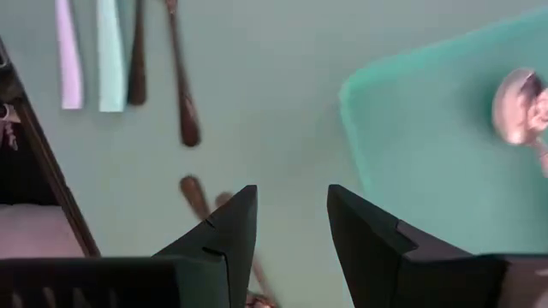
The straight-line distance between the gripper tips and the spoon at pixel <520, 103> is 19 centimetres.
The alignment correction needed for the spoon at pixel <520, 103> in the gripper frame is 16 centimetres to the right and 2 centimetres up.
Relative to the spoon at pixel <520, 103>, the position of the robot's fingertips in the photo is lower.
